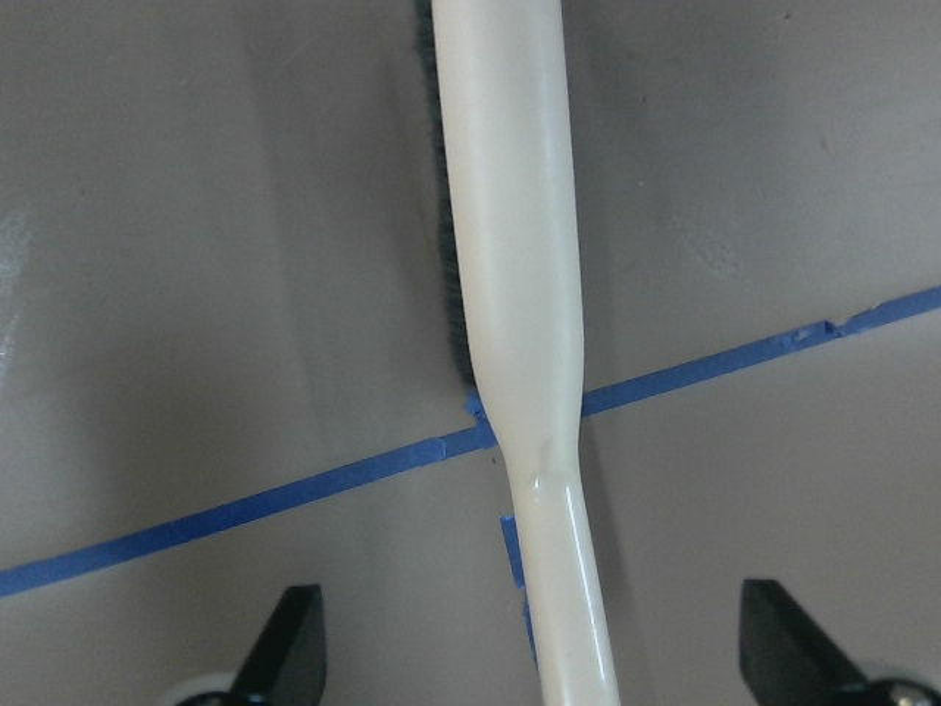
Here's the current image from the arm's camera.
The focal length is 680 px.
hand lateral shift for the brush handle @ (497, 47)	0.6 cm left
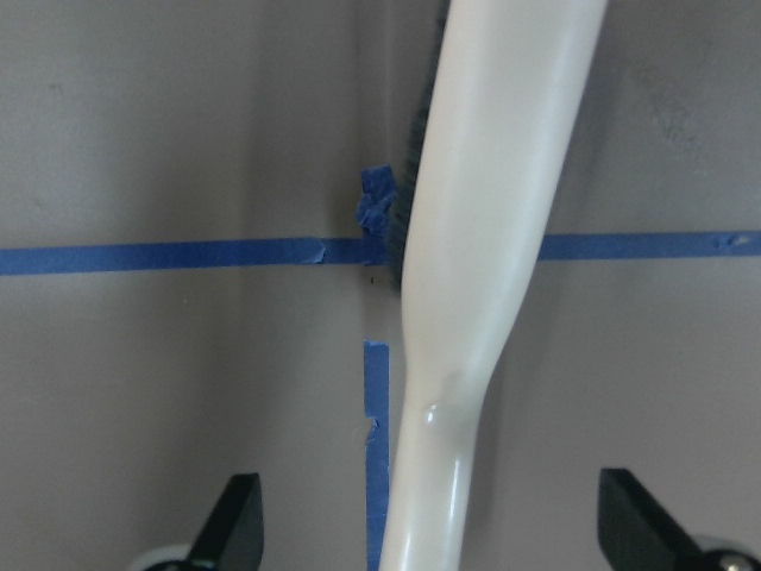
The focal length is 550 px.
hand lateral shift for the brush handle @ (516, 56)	2.2 cm right
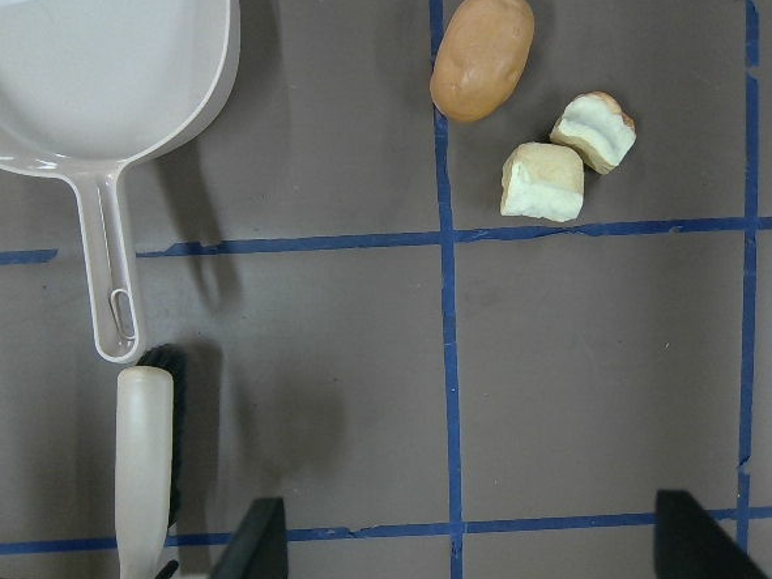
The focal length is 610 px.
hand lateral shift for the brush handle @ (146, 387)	20.4 cm left
